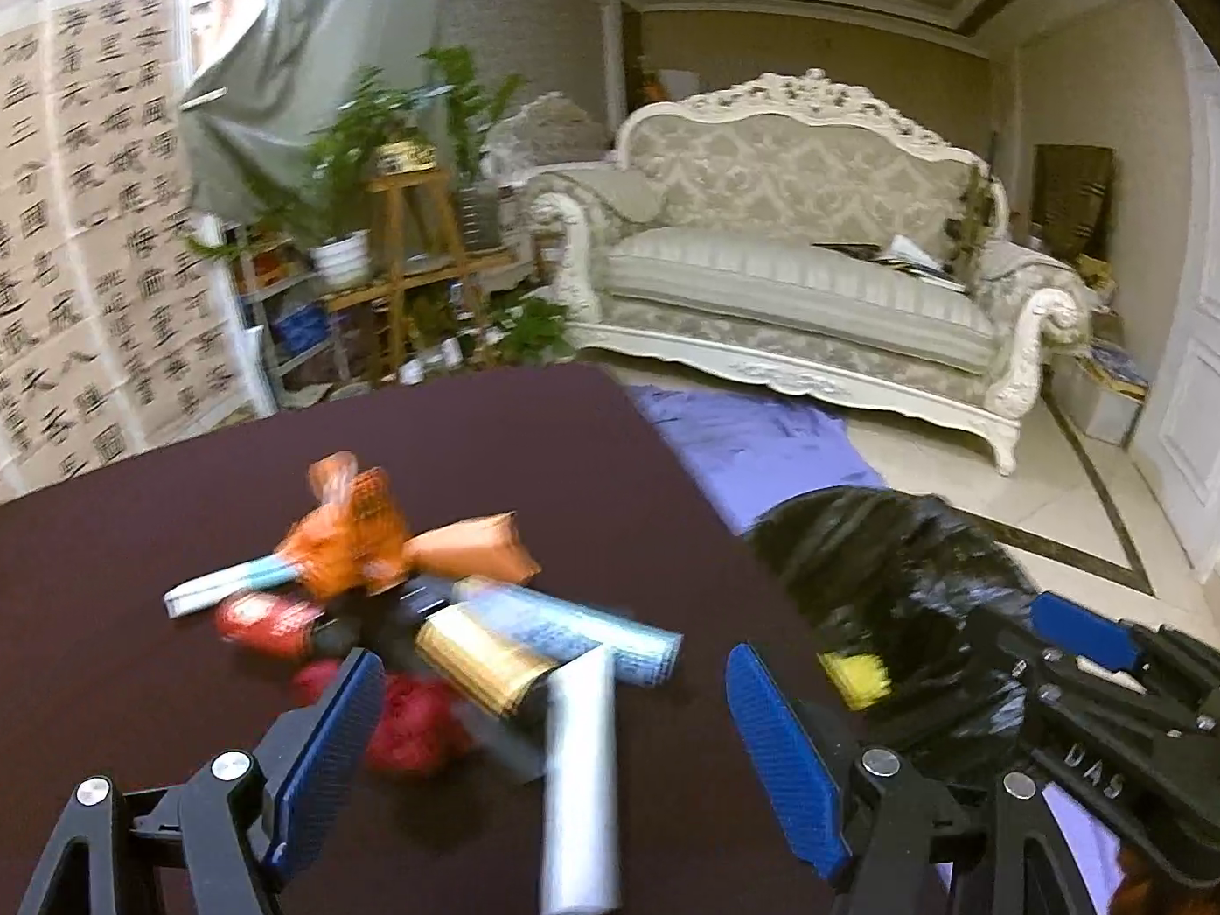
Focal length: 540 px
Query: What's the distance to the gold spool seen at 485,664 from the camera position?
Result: The range from the camera to the gold spool seen at 485,664 is 179 mm.
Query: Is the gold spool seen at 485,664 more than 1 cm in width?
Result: Yes
